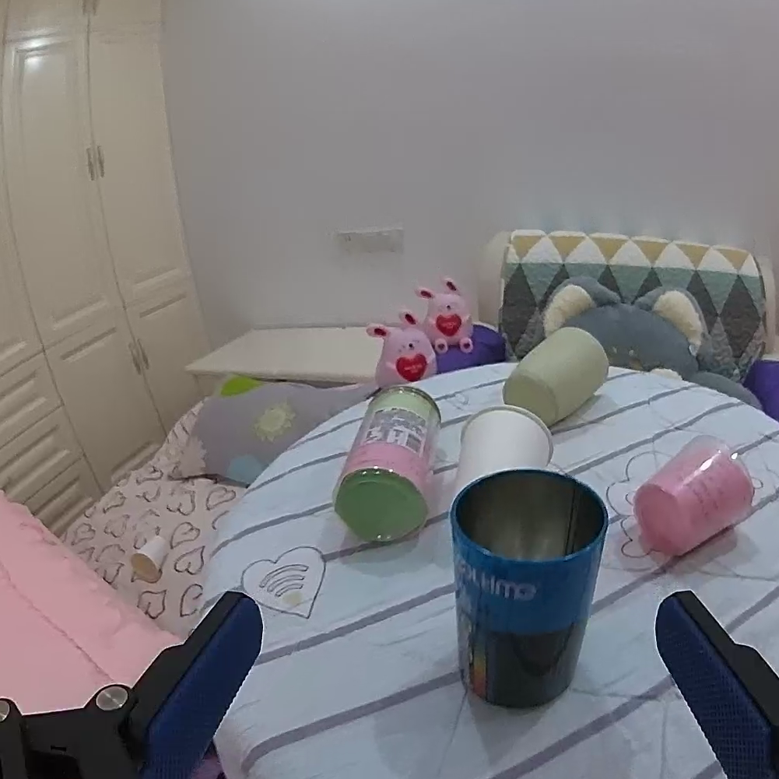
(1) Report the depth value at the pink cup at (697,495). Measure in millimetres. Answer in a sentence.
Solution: The camera sees the pink cup at (697,495) at a depth of 280 millimetres.
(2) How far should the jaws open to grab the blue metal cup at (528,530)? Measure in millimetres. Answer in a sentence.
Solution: The physical width of the blue metal cup at (528,530) comes out to 58 millimetres.
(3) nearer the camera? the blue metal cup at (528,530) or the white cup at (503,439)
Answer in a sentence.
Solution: Comparing how far the blue metal cup at (528,530) and the white cup at (503,439) are from the camera, the nearer is the blue metal cup.
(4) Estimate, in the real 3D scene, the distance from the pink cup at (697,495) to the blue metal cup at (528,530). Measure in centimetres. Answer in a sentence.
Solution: The estimated distance from the blue metal cup at (528,530) to the pink cup at (697,495) is 12.9 centimetres.
